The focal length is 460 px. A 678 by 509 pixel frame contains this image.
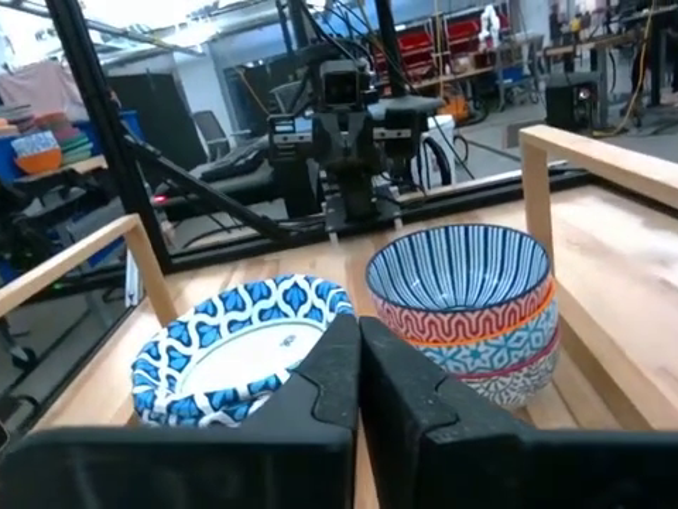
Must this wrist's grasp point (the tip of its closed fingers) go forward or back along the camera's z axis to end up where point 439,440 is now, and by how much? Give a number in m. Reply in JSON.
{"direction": "back", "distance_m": 0.053}

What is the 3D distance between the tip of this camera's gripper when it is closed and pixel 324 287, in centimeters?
29.6

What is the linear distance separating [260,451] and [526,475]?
21 mm

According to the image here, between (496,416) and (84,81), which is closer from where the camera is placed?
(496,416)

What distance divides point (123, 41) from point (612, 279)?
5187 millimetres

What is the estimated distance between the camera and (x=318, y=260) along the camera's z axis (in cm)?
70.3

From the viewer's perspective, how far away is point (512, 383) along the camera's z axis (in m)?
0.289

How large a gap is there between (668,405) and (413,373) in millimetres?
308

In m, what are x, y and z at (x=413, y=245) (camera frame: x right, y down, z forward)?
(0.059, -0.007, 0.370)

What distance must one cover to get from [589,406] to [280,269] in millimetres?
475

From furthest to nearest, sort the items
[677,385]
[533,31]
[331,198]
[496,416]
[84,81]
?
[533,31] → [331,198] → [84,81] → [677,385] → [496,416]

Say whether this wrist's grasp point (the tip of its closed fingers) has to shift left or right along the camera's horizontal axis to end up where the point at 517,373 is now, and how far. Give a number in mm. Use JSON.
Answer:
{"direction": "right", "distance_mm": 104}

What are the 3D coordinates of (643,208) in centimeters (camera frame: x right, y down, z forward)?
(40.3, -6.1, 62.5)

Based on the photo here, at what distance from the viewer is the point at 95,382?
0.488m

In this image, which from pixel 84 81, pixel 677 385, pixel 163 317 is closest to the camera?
pixel 677 385

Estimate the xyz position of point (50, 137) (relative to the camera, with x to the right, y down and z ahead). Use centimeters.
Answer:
(-144.3, -58.3, 221.6)

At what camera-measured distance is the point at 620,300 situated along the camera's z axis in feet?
1.435

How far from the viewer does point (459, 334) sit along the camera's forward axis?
0.275 m

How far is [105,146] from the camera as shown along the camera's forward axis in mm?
713

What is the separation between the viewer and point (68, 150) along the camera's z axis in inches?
92.12

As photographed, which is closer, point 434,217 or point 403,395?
point 403,395

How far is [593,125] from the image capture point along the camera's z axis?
4.982 m

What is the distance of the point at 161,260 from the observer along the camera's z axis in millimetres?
793

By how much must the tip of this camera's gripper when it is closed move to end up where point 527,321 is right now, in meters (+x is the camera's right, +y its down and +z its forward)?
(0.106, 0.021, 0.168)

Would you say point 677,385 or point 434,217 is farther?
point 434,217

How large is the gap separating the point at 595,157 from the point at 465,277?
5.08 inches
